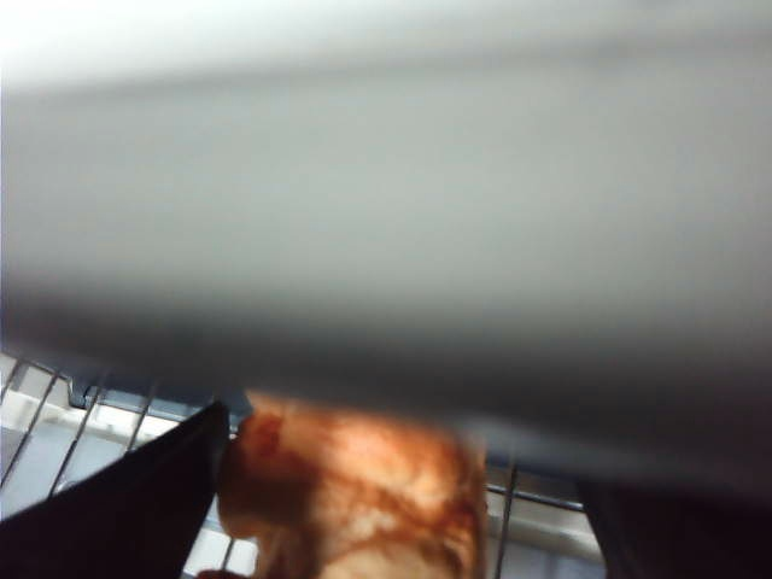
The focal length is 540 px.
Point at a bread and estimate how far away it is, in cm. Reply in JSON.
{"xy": [362, 495], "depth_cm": 9.4}
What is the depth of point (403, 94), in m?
0.13
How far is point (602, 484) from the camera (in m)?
0.10
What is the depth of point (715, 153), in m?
0.11
